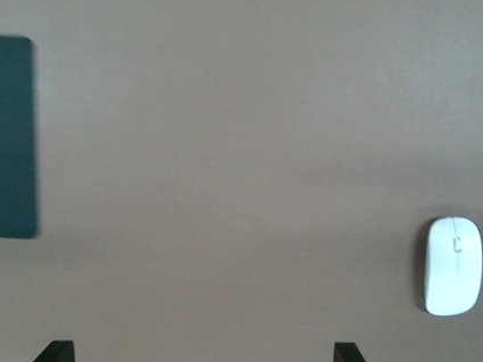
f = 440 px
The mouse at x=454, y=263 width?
~6.1 cm.
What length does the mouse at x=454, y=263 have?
~11.1 cm.
